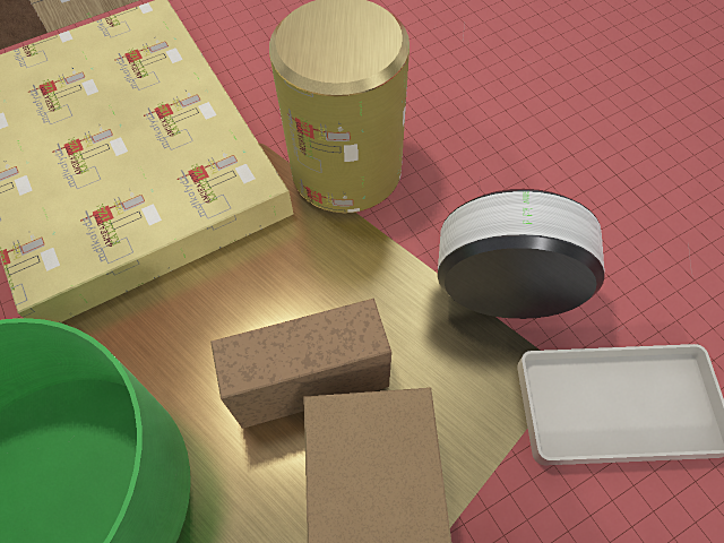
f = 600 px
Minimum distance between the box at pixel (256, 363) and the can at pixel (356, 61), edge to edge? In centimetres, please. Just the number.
9
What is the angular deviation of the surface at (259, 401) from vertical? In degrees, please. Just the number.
0
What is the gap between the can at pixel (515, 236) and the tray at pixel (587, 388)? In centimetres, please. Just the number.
2
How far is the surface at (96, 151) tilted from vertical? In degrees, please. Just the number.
90
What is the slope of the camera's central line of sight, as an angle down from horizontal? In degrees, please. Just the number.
61
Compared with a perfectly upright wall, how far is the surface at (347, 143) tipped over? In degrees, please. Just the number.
0
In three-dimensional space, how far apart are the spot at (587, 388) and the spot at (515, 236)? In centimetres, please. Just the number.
11
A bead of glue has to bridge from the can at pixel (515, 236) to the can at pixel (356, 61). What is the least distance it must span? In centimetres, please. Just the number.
6
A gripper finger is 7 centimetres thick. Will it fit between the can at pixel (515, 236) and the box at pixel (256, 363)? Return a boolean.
false
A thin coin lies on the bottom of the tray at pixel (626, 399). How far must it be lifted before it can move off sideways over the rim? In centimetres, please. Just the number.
1
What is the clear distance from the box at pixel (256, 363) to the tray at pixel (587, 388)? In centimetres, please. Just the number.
7
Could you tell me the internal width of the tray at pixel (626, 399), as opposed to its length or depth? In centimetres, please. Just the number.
6
